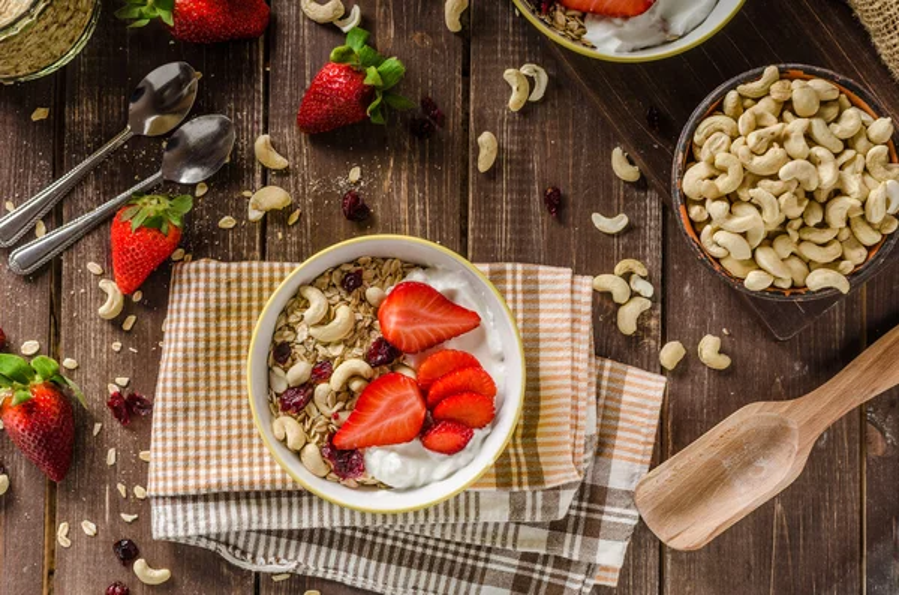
<question>Let me know the length of the metal spoon seen at column 177, row 167. In meters, please.</question>
<answer>0.136</answer>
<question>For my lab report, what is the width of the white ceramic bowl seen at column 502, row 400? In meters, please.</question>
<answer>0.139</answer>
<question>Not the pixel distance, the real one: how far is the white bowl with granola seen at column 385, row 373 from the white ceramic bowl seen at column 502, row 400? In meters, please.</question>
<answer>0.060</answer>
<question>I need the width of the white bowl with granola seen at column 385, row 373. In meters, please.</question>
<answer>0.138</answer>
<question>Does the whole strawberry seen at column 351, row 87 fit in 0.02m of space side to side?</question>
<answer>no</answer>
